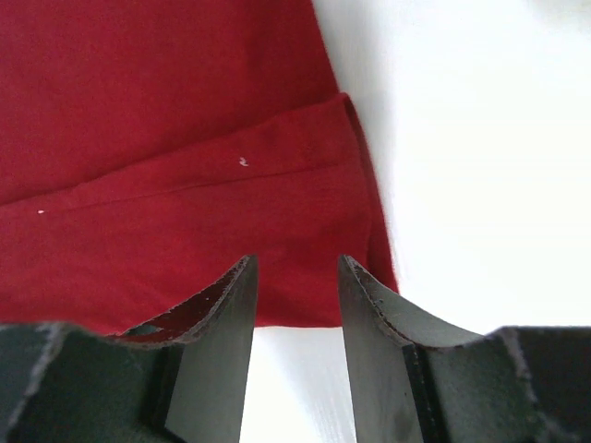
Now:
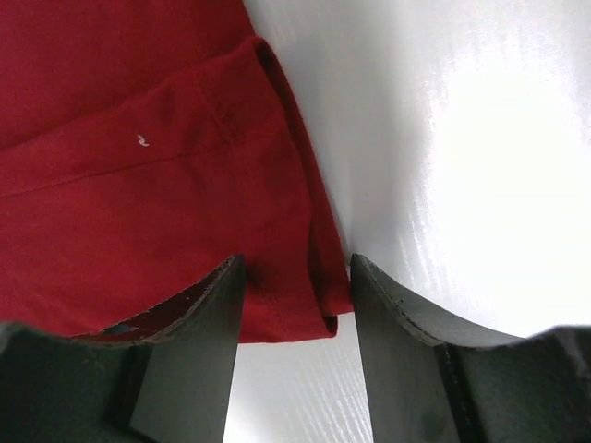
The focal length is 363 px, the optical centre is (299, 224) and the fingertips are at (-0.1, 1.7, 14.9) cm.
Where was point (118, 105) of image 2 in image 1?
[230, 135]
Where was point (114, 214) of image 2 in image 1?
[212, 217]
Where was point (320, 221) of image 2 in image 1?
[376, 232]
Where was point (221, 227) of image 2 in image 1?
[296, 233]
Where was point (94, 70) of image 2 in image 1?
[213, 109]
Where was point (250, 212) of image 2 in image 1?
[322, 222]
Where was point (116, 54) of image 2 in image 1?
[232, 98]
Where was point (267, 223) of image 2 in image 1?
[334, 230]
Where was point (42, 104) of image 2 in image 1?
[169, 131]
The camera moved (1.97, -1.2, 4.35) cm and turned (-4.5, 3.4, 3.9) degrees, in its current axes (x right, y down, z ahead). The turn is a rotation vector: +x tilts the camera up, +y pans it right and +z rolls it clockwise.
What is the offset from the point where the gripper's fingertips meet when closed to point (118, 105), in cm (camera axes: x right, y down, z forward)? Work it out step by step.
In image 1: (230, 135)
Lens distortion: small
Without the rotation = (230, 135) rotated by (4.5, -3.4, -3.9) degrees = (198, 109)
Disparity in x = 198 - 118 = 80 px
Pixels from centre = 198 - 299 = -101 px
Depth = (focal length * move right - pixels from centre * move ahead) / disparity = (363 * 1.97 - (-101) * 4.35) / 80 = (715.11 - (-439.35)) / 80 = 1154.46 / 80 = 14.4 cm
Right of the camera = (x - centre x) * depth / focal length = (118 - 299) * 14.4 / 363 = -7.2 cm
Down from the camera = (y - centre y) * depth / focal length = (105 - 224) * 14.4 / 363 = -4.7 cm
Offset = (right, down, depth) - fingertips = (-7.2, -4.7, 14.4) - (-0.1, 1.7, 14.9) = (-7.1, -6.4, -0.5) cm
Between the fingers? no
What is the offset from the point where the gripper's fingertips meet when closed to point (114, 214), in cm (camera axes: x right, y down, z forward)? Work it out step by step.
In image 1: (212, 217)
Lens distortion: small
Without the rotation = (212, 217) rotated by (4.5, -3.4, -3.9) degrees = (187, 195)
Disparity in x = 187 - 114 = 73 px
Pixels from centre = 187 - 299 = -112 px
Depth = (focal length * move right - pixels from centre * move ahead) / disparity = (363 * 1.97 - (-112) * 4.35) / 73 = (715.11 - (-487.2)) / 73 = 1202.31 / 73 = 16.5 cm
Right of the camera = (x - centre x) * depth / focal length = (114 - 299) * 16.5 / 363 = -8.4 cm
Down from the camera = (y - centre y) * depth / focal length = (214 - 224) * 16.5 / 363 = -0.5 cm
Offset = (right, down, depth) - fingertips = (-8.4, -0.5, 16.5) - (-0.1, 1.7, 14.9) = (-8.3, -2.2, 1.6) cm
Between the fingers? no
